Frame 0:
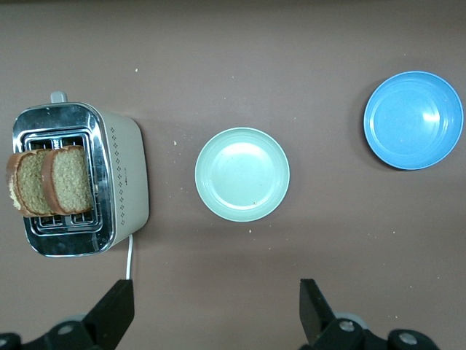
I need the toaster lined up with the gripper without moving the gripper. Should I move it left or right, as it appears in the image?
right
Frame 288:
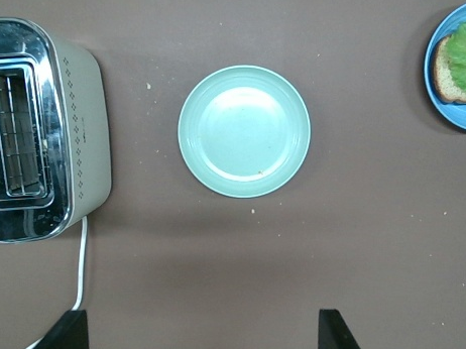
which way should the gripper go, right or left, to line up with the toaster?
left
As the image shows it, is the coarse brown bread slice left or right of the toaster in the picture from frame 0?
left
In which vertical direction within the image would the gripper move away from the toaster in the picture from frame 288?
down
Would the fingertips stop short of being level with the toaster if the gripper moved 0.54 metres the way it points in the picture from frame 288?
no
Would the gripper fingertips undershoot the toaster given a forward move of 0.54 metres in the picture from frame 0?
no
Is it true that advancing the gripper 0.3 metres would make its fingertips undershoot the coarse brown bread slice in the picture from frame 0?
no
